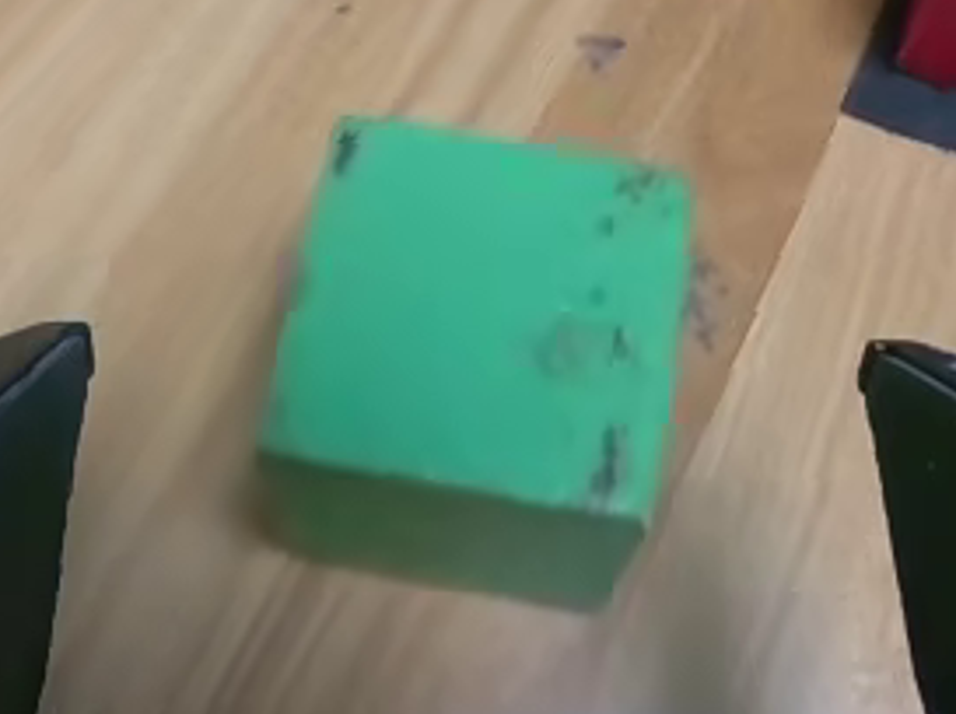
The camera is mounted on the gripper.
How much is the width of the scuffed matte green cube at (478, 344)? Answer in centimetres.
3.9
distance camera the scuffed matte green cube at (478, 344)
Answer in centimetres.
13.9
